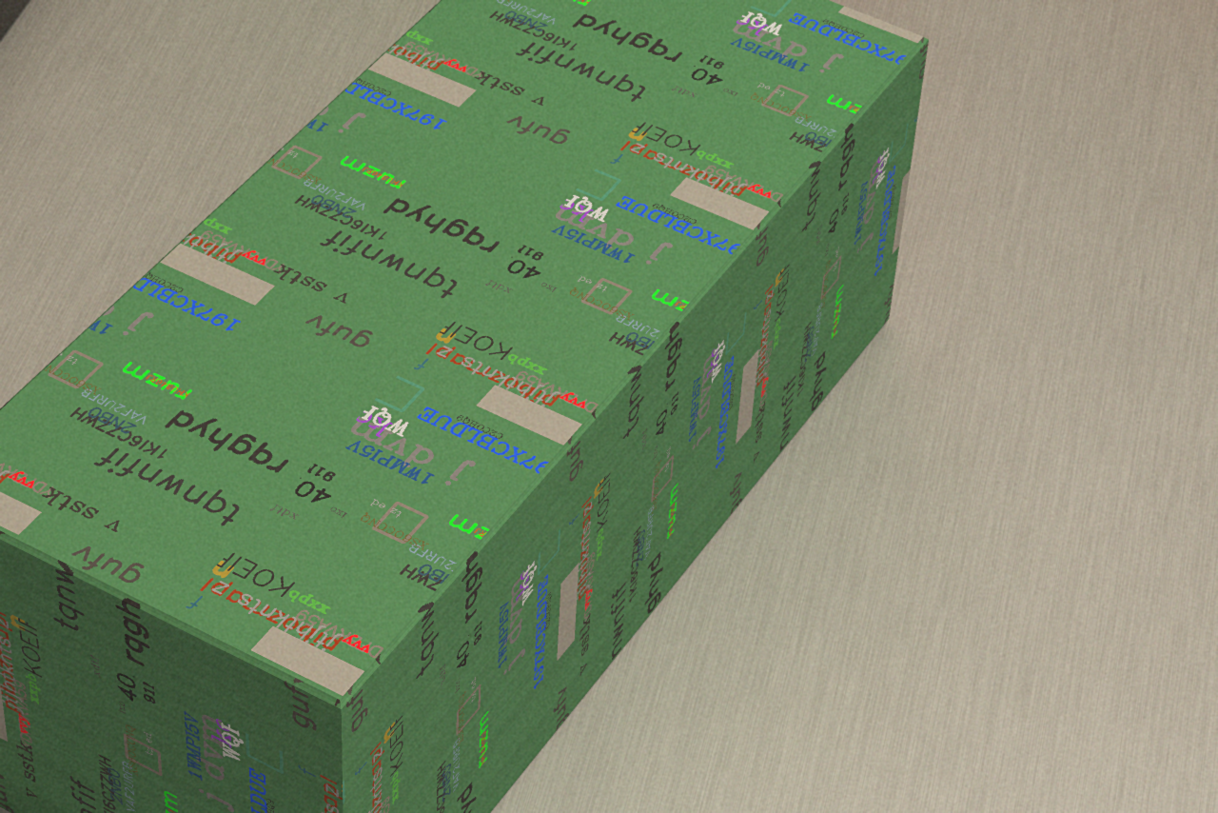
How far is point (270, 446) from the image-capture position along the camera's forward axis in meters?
0.499

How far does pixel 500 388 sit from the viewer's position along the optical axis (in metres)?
0.511

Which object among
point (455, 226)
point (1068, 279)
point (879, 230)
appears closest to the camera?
point (455, 226)

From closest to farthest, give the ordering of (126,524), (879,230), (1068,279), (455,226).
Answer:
(126,524)
(455,226)
(879,230)
(1068,279)

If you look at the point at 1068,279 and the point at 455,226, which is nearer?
the point at 455,226

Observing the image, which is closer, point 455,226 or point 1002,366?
point 455,226

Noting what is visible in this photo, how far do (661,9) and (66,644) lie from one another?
0.547 ft

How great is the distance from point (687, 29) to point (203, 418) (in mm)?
127

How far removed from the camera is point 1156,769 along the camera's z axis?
1.807 feet

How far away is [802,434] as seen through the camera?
60.5 centimetres

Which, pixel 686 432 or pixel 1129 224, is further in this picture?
pixel 1129 224

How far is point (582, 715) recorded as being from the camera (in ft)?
1.817

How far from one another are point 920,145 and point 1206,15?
8.0cm

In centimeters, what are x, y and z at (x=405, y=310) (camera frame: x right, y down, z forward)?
(-3.2, -1.5, 52.2)

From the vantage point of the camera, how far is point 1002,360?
62.2 cm

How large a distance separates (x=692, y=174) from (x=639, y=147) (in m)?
0.011

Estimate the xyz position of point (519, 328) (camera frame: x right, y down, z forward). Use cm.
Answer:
(-1.4, -1.2, 52.1)

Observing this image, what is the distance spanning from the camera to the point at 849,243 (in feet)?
1.925

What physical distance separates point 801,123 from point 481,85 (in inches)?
2.19

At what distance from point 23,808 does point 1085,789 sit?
0.575ft

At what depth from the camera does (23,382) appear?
605mm

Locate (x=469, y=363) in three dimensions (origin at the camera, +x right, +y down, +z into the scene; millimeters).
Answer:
(-22, -7, 514)

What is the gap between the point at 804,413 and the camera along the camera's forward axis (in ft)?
1.980
